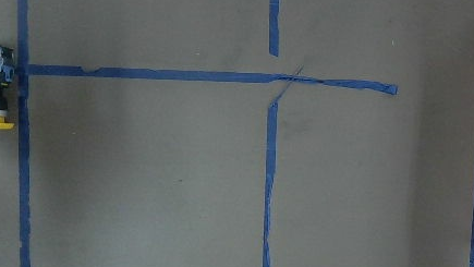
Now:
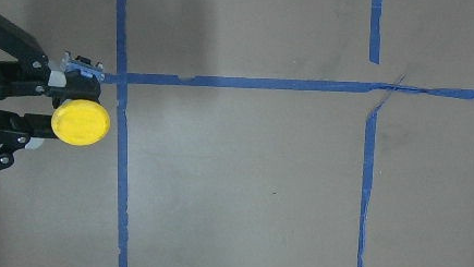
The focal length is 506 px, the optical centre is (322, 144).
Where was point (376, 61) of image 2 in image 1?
[275, 54]
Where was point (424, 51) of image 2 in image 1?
[319, 45]
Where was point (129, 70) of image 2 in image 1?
[31, 61]
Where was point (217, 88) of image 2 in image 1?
[122, 80]
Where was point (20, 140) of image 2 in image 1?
moved
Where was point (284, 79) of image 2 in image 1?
[189, 70]
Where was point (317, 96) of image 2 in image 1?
[221, 87]
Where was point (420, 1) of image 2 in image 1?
[313, 0]
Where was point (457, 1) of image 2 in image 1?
[347, 1]
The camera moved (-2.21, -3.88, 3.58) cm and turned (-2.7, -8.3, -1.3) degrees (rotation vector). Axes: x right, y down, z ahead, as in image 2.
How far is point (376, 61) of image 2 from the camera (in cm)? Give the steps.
Same point in image 1: (275, 54)
Lens distortion: small
Corrected for the turn = (275, 54) rotated by (2.7, 8.3, 1.3) degrees = (351, 29)
Disparity in y = 29 - 61 = -32 px
Pixels from centre = 29 - 144 = -115 px
Depth = (focal length * move down - pixels from centre * move ahead) / disparity = (506 * (-3.88) - (-115) * 3.58) / (-32) = (-1963.28 - (-411.7)) / (-32) = -1551.58 / (-32) = 48.5 cm
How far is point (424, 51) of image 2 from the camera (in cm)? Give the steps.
Same point in image 1: (319, 45)
Lens distortion: small
Corrected for the turn = (319, 45) rotated by (2.7, 8.3, 1.3) degrees = (396, 20)
Disparity in y = 20 - 51 = -31 px
Pixels from centre = 20 - 144 = -124 px
Depth = (focal length * move down - pixels from centre * move ahead) / disparity = (506 * (-3.88) - (-124) * 3.58) / (-31) = (-1963.28 - (-443.92)) / (-31) = -1519.36 / (-31) = 49.0 cm
